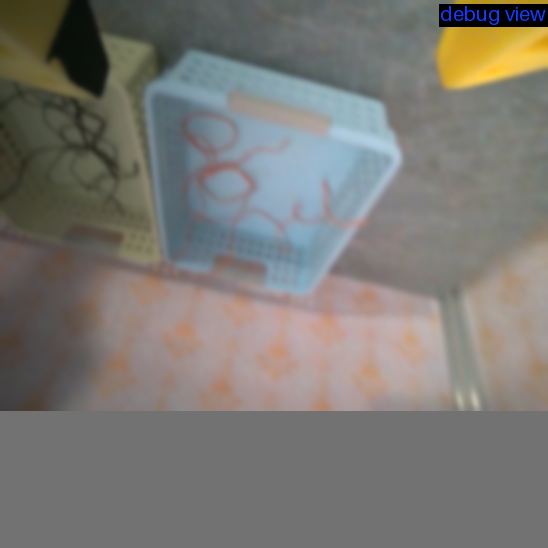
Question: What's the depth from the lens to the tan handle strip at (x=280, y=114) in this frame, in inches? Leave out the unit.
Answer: 9.9

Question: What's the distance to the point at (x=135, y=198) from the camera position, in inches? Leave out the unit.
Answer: 19.5

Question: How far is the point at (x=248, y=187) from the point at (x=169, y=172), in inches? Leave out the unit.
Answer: 4.5

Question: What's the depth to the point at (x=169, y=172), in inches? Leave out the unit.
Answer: 14.3

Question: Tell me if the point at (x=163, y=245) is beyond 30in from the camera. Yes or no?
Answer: No.

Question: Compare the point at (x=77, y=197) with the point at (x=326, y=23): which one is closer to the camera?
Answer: point at (x=326, y=23)

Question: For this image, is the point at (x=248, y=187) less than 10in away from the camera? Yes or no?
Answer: No.

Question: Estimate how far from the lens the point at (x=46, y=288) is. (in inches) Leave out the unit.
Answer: 19.2

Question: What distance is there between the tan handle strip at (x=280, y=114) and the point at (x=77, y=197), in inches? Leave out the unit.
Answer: 15.8

